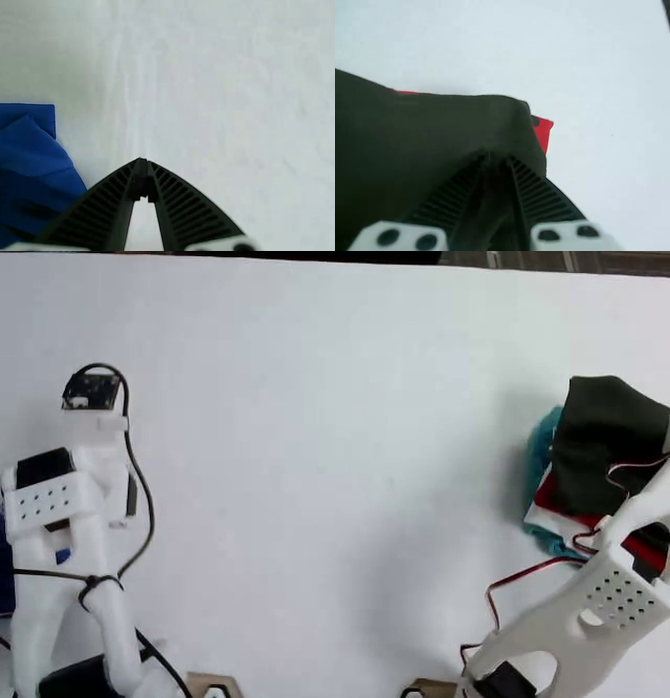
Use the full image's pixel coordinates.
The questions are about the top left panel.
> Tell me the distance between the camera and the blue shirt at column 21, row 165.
165 mm.
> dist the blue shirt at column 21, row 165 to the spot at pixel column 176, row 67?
117 mm.
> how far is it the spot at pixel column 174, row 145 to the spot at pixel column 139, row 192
68 mm.
